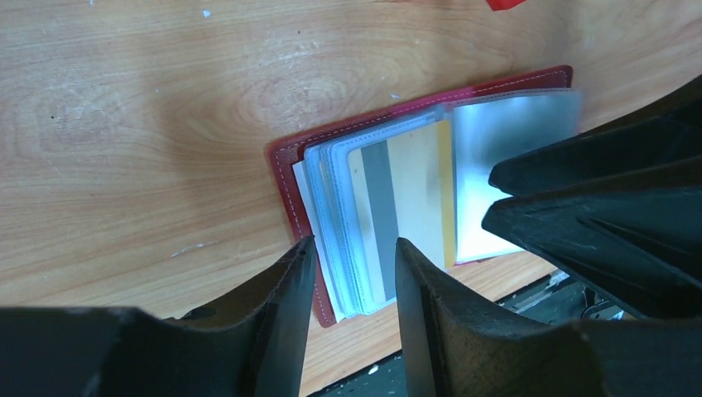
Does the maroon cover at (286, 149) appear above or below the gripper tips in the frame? above
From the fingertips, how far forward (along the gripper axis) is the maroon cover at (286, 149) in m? 0.030 m
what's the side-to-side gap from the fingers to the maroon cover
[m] left: 0.028 m
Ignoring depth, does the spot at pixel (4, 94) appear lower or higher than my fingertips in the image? higher
